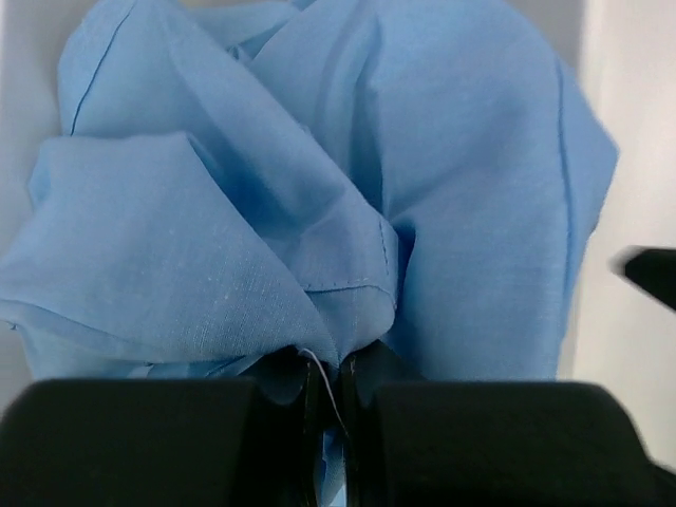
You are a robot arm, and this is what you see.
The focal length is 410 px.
the point at column 171, row 37 observed depth: 14.1 centimeters.
the point at column 314, row 170 observed depth: 12.6 centimeters.
the point at column 271, row 330 observed depth: 9.4 centimeters.
the point at column 469, row 91 observed depth: 13.9 centimeters.
